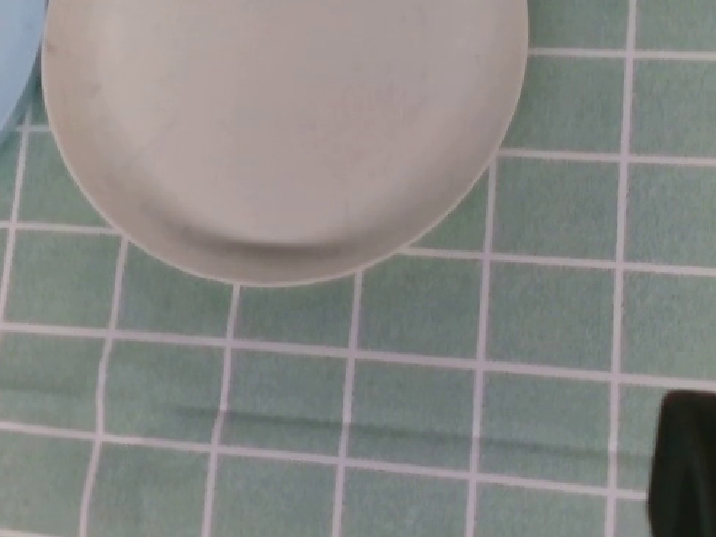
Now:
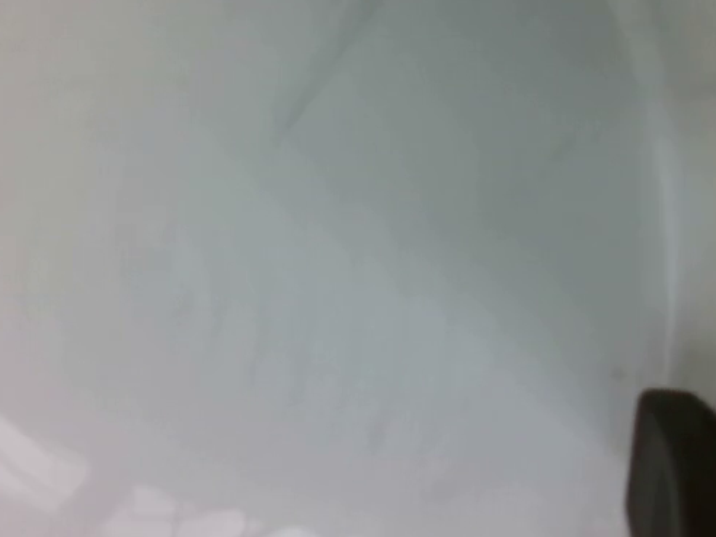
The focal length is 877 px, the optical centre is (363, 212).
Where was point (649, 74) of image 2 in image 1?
out of view
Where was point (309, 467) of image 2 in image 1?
[373, 135]
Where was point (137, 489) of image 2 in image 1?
[304, 164]
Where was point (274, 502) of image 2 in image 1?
[361, 154]
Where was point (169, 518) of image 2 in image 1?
[319, 173]
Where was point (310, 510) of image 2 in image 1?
[376, 153]
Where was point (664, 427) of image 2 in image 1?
on the gripper
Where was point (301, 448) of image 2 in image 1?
[368, 127]
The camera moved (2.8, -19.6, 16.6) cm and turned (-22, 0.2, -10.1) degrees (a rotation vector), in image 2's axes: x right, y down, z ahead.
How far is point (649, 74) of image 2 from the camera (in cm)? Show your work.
Same point in image 1: out of view, so can't triangulate
Estimated depth ≈ 11.7 cm
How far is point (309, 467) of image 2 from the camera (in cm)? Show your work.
Same point in image 1: (373, 135)
Lens distortion: small
With the camera's turn undone = (373, 135) rotated by (22, -0.2, 10.1) degrees = (418, -230)
Parallax in y = -230 − 467 = -697 px
Pixels from centre = -230 − 212 = -442 px
Depth = (focal length × move down − pixels from centre × move ahead) / parallax = (877 × (-19.6) − (-442) × 16.6) / (-697) = (-17189.2 − (-7337.2)) / (-697) = -9852 / (-697) = 14.1 cm
